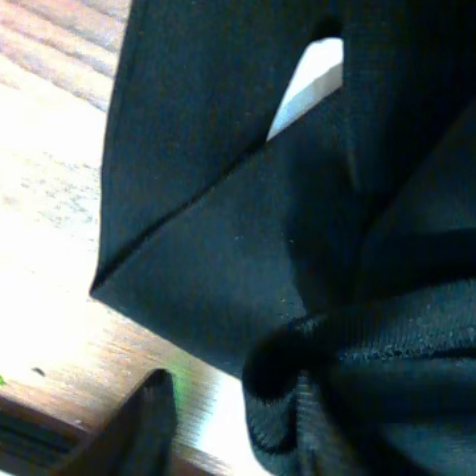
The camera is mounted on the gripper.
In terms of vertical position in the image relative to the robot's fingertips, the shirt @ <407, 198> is further up.
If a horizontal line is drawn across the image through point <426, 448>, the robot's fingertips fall above it.
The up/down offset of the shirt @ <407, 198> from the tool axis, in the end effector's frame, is 3 centimetres up.
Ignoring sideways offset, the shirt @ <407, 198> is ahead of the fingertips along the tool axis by 3 centimetres.
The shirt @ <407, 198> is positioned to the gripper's right.
